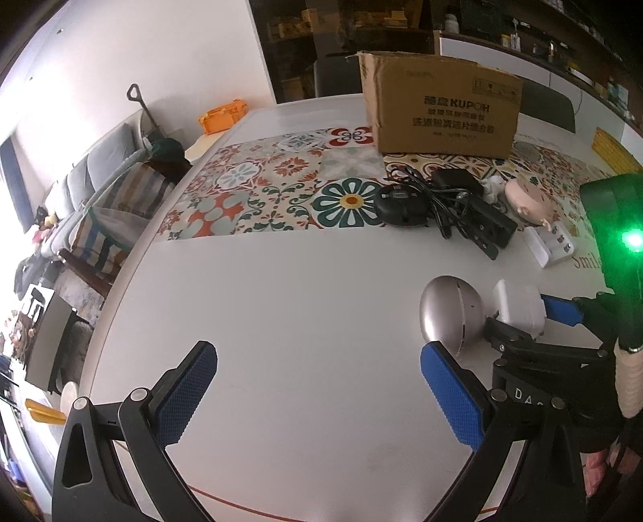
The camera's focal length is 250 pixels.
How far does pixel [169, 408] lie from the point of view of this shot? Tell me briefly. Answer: Its depth is about 0.062 m.
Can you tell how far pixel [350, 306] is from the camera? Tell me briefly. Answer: The camera is 0.197 m from pixel [350, 306].
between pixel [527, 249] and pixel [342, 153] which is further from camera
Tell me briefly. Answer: Pixel [342, 153], I'd say.
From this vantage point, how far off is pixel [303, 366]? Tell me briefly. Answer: Depth: 0.174 m.
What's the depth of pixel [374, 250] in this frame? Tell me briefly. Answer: Its depth is about 0.226 m.
